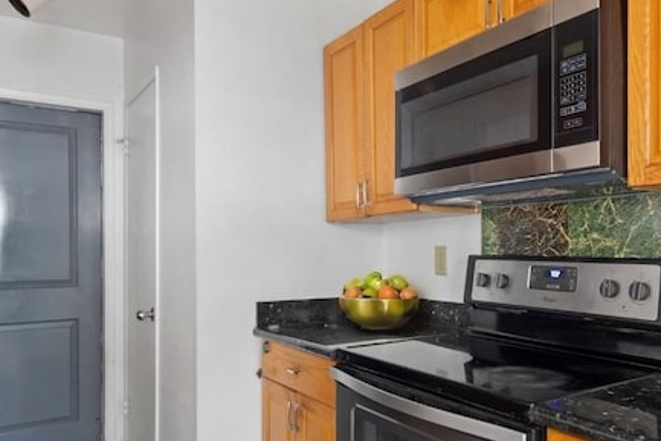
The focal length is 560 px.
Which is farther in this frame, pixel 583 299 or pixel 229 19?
pixel 229 19

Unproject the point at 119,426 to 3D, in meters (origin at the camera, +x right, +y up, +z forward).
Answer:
(-1.26, -1.25, 3.40)

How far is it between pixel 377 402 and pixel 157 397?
1.49 meters

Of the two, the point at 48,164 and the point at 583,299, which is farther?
the point at 48,164

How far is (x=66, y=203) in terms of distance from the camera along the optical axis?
11.1 feet

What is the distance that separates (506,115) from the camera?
1.52m

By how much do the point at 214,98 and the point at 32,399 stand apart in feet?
7.12

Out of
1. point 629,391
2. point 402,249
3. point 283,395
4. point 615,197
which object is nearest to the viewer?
point 629,391

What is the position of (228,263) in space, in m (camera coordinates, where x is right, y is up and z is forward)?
(-0.40, -0.17, 2.24)

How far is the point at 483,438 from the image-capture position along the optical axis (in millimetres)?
1188

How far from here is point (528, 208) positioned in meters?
1.91

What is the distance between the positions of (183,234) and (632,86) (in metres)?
1.71

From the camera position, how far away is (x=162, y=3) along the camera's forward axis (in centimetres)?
267

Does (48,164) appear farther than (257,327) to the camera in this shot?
Yes

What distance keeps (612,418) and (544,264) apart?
2.72 ft

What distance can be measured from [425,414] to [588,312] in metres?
0.62

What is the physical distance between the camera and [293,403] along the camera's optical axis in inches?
79.6

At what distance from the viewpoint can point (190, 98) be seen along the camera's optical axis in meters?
2.30

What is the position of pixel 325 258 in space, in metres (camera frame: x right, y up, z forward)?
(-0.02, -0.17, 2.48)

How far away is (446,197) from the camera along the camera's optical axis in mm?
1845

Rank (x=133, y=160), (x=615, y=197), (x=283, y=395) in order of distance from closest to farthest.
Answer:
(x=615, y=197)
(x=283, y=395)
(x=133, y=160)

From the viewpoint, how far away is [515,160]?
1.47m

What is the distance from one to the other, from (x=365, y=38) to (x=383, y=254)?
97cm
